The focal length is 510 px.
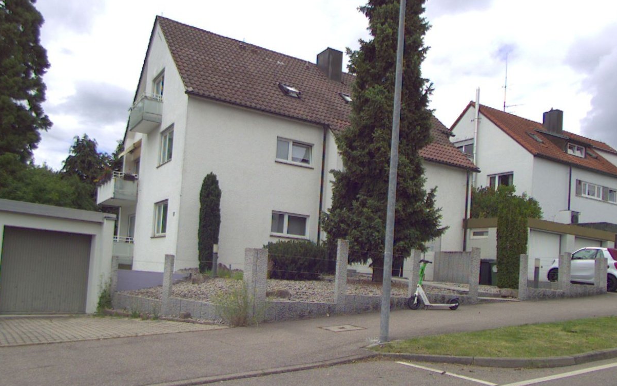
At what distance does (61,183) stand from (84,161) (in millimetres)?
5054

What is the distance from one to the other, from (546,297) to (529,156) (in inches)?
753

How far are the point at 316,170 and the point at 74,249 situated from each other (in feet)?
33.2

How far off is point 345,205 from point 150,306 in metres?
6.70

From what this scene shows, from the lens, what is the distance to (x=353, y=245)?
14.0 meters

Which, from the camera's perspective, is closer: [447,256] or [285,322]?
[285,322]

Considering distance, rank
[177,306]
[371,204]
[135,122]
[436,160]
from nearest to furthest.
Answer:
[177,306] → [371,204] → [135,122] → [436,160]

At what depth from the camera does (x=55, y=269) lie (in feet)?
41.9

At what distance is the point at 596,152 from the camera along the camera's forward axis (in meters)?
39.8

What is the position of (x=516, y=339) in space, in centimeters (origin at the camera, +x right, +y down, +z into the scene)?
(322, 220, 803)

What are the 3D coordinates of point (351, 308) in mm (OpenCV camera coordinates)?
(955, 2485, 11271)

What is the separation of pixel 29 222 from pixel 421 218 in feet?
35.0

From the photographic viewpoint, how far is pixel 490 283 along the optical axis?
17932mm

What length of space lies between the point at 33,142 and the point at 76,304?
1895 centimetres

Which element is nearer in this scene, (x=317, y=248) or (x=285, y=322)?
(x=285, y=322)

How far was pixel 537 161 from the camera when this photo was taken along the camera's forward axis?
3279 cm

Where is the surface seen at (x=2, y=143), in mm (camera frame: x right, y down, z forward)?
(-17353, -2752, 27596)

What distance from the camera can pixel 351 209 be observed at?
1495 centimetres

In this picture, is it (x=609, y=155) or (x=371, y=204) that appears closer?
(x=371, y=204)

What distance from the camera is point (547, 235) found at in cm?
2257

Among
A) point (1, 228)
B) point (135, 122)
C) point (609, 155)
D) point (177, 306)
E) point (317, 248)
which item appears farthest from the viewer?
point (609, 155)

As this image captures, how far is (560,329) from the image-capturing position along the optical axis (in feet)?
29.8

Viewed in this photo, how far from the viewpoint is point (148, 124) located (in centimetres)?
2112
